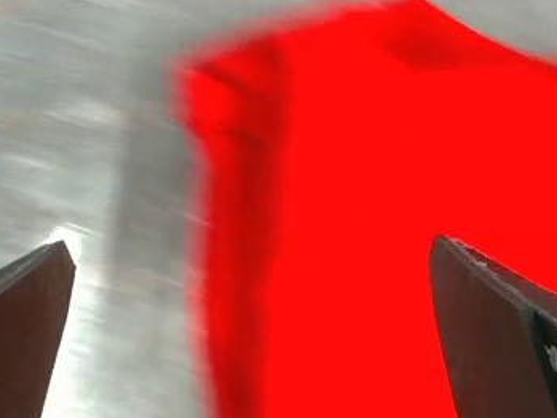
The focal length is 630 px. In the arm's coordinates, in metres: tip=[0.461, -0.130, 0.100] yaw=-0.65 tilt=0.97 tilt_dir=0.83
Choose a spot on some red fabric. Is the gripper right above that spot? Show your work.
Red fabric: pixel (366, 130)
Spot straight below the gripper: (225, 249)
Offset right in the picture ~ 0.052 m
Offset up in the picture ~ 0.044 m
Picture right, in the arm's axes = (cos(yaw), sin(yaw)) = (cos(-0.65), sin(-0.65)) = (0.796, -0.605)
Picture up, in the arm's axes = (-sin(yaw), cos(yaw)) = (0.605, 0.796)
Move = offset right * picture right + offset up * picture up = 0.052 * (0.796, -0.605) + 0.044 * (0.605, 0.796) = (0.068, 0.004) m
New position = tip + move = (0.461, -0.130) + (0.068, 0.004) = (0.529, -0.126) m
Distance to move = sqrt(0.068**2 + 0.004**2) = 0.068 m
Lined up (within 0.02 m)? 0.068 >= 0.02, so no
